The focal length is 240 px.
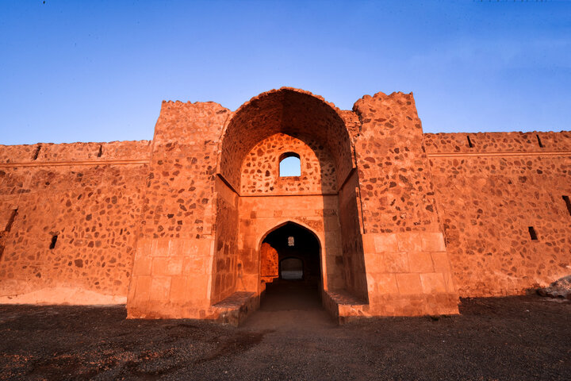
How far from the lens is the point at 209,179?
20.4 feet

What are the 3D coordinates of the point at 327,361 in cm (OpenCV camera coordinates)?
(60, 242, 338)

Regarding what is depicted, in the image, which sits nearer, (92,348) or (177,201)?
(92,348)

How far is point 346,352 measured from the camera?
146 inches

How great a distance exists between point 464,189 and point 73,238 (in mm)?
12860

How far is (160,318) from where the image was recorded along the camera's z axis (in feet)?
17.8

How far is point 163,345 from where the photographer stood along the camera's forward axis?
3.94 metres

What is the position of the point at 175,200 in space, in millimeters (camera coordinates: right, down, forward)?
(-2808, 253, 6102)

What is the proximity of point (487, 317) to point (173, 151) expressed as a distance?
27.7ft

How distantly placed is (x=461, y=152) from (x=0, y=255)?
51.3 ft

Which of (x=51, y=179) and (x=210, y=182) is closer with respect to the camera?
(x=210, y=182)

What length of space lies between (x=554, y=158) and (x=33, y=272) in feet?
57.8

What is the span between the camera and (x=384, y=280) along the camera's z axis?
17.5 feet

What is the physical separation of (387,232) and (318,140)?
13.7 ft

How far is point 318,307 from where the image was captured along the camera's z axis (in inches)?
309

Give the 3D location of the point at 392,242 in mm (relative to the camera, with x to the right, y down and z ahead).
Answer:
(2489, 1203, 5527)

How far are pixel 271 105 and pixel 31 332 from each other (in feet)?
24.5

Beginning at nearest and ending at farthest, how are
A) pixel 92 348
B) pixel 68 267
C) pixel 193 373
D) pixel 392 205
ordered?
pixel 193 373 → pixel 92 348 → pixel 392 205 → pixel 68 267

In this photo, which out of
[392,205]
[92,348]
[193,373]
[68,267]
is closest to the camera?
[193,373]

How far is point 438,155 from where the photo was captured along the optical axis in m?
8.28

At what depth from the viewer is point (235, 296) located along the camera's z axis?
21.9ft

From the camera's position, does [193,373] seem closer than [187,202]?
Yes

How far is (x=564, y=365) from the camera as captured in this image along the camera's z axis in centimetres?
304
